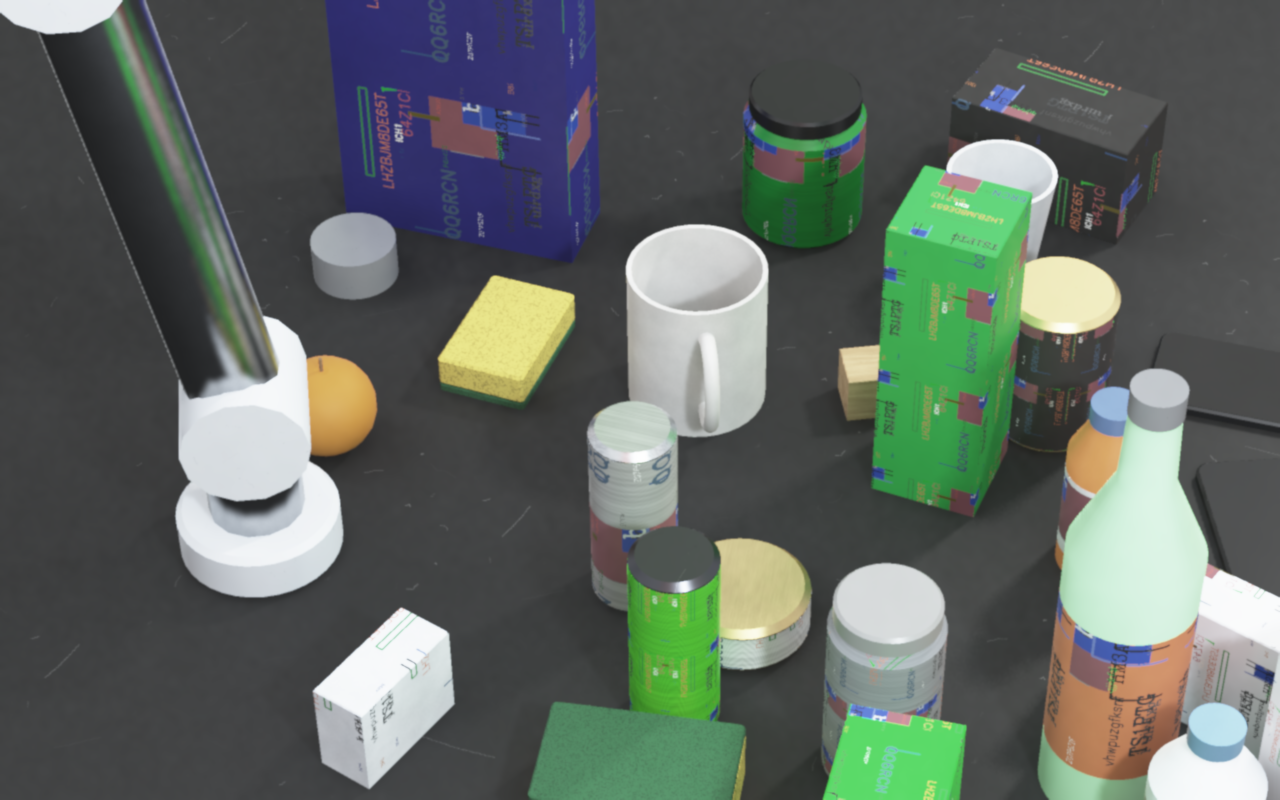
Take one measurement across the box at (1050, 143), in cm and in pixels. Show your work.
Physical size: about 15.5 cm
Edge pixels: (951, 110), (1157, 179)
Apparent size = sqrt((1157 - 951)^2 + (179 - 110)^2) = 217 px
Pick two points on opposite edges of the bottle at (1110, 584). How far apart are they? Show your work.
Physical size: about 7.4 cm
Edge pixels: (1061, 578), (1200, 596)
Apparent size = sqrt((1200 - 1061)^2 + (596 - 578)^2) = 140 px
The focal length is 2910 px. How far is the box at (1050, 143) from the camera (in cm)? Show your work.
Depth = focal length * physical size / apparent size = 2910 * 15.5 / 217 = 207.9 cm
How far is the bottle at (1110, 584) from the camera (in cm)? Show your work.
Depth = focal length * physical size / apparent size = 2910 * 7.4 / 140 = 153.8 cm
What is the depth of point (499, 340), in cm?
193.8
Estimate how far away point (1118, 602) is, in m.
1.542
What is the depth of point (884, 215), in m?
2.078
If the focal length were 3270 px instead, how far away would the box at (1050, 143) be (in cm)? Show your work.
Depth = focal length * physical size / apparent size = 3270 * 15.5 / 217 = 233.6 cm
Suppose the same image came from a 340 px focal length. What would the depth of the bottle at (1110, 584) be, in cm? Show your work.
Depth = focal length * physical size / apparent size = 340 * 7.4 / 140 = 18.0 cm
